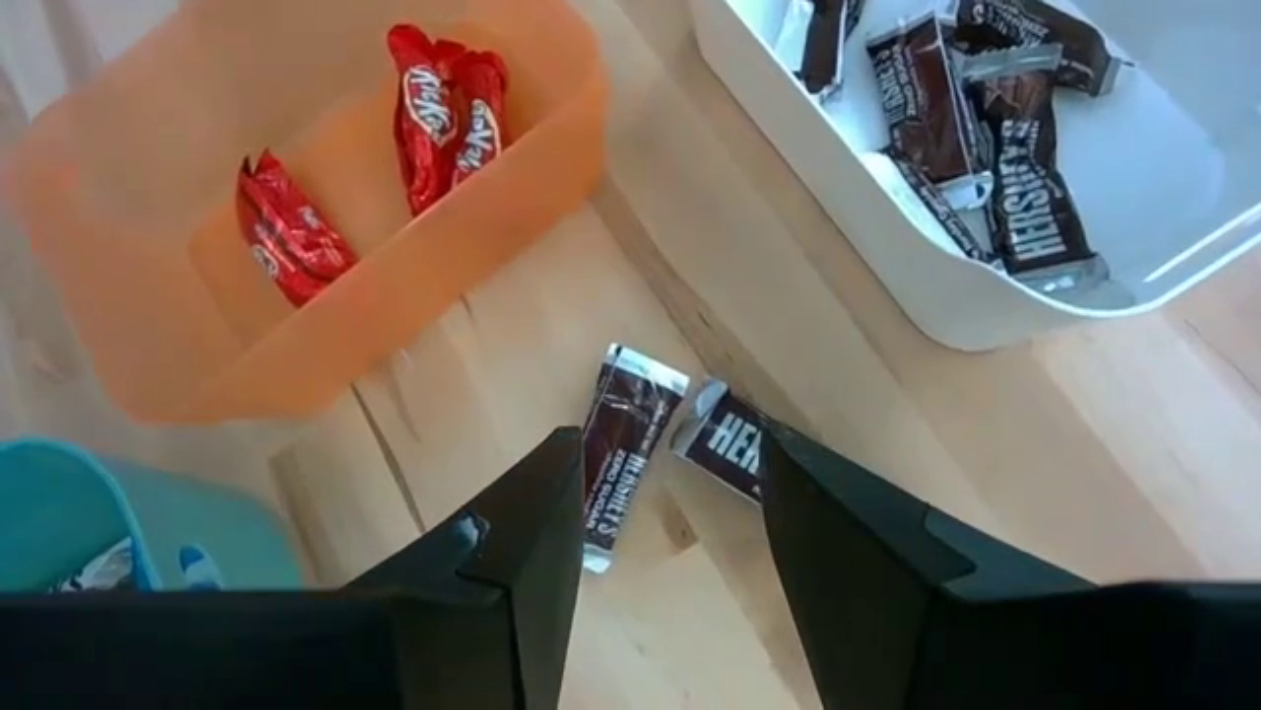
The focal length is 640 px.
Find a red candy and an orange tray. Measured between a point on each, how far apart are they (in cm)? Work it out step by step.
Red candy: pixel (426, 119), depth ≈ 24.2 cm
Orange tray: pixel (257, 75), depth ≈ 24.6 cm
Gap across the image ≈ 7.0 cm
Depth gap = 24.6 - 24.2 = 0.4 cm
Straight-line distance = √(gap across the image² + depth gap²) = √(7.0² + 0.4²) = 7.0 cm
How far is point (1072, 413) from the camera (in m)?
0.213
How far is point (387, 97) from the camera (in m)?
0.276
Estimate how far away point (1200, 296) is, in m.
0.215
